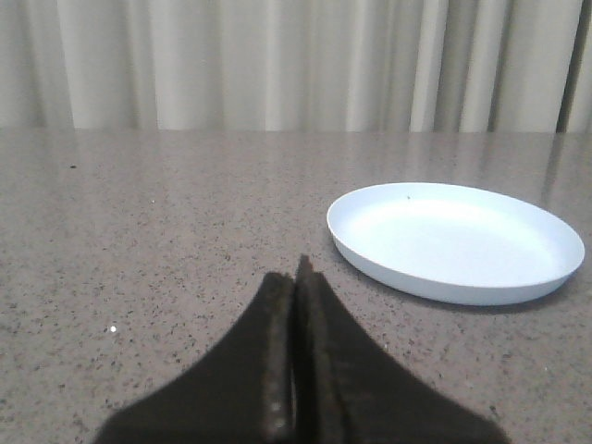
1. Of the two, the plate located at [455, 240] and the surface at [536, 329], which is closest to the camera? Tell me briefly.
Going with the surface at [536, 329].
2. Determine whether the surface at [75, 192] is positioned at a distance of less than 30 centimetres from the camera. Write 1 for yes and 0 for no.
0
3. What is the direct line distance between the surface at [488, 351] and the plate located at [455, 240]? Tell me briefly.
Around 13.5 centimetres, point to point.
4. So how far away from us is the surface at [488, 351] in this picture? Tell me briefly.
About 24.3 centimetres.
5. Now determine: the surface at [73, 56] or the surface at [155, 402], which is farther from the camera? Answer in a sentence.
I'd go with the surface at [73, 56].
